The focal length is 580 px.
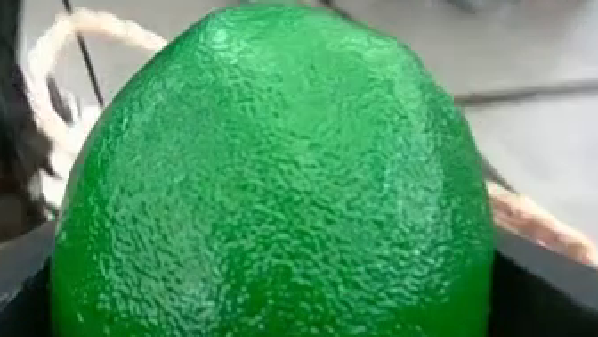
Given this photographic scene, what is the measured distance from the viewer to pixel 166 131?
73 millimetres

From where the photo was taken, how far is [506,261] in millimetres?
89

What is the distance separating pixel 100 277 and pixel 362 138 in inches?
1.46

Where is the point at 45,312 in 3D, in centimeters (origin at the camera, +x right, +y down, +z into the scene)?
(-3.6, 2.1, 7.9)

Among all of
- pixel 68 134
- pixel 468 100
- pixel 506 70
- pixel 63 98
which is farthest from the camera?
pixel 506 70

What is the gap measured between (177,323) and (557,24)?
3.301 meters

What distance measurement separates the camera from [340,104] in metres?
0.076

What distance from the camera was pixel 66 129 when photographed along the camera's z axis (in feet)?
0.941

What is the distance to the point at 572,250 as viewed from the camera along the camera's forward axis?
0.304 meters

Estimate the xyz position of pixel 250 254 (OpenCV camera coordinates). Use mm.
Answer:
(-6, 10, 68)

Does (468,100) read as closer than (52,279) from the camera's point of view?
No

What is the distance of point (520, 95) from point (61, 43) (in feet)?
7.947

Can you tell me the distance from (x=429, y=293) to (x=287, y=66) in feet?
0.109

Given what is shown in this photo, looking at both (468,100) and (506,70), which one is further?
(506,70)

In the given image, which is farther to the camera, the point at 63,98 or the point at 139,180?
the point at 63,98

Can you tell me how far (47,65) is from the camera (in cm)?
29.2

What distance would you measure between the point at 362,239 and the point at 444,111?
0.025 meters

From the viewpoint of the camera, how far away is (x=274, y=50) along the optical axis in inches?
3.08

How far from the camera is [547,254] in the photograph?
9.1 centimetres

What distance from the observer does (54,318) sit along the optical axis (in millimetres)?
75

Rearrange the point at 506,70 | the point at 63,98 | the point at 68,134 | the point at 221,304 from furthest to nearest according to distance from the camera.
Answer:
the point at 506,70
the point at 63,98
the point at 68,134
the point at 221,304

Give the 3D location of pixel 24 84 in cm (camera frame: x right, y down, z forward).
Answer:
(-21.7, -6.6, 42.2)

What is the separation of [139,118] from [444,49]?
271.3cm
